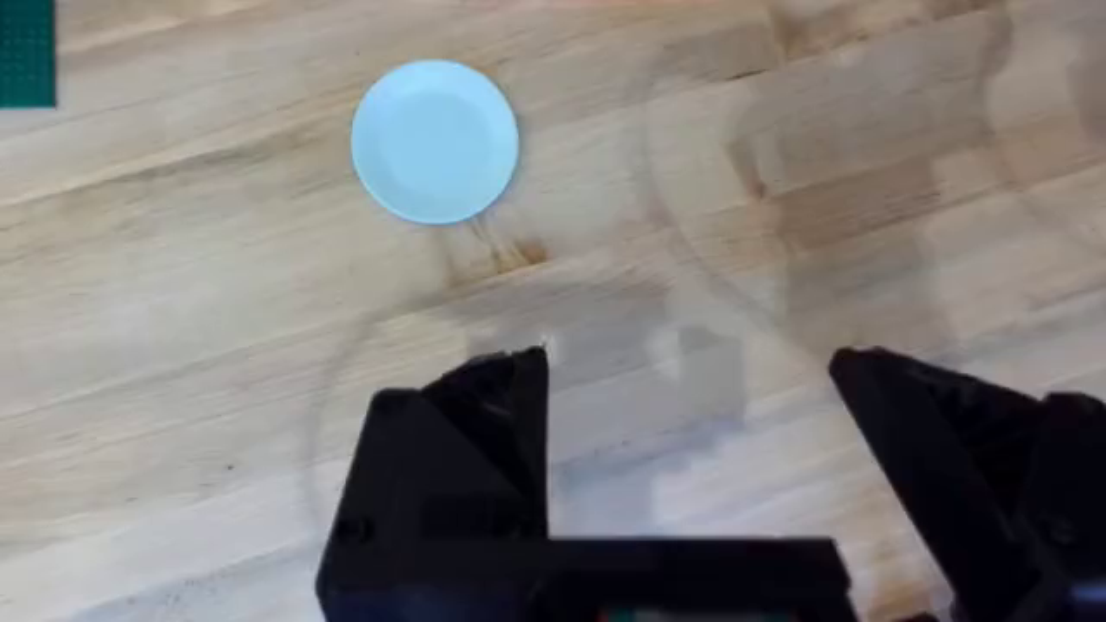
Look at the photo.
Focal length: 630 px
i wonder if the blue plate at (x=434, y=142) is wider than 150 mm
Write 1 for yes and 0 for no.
0
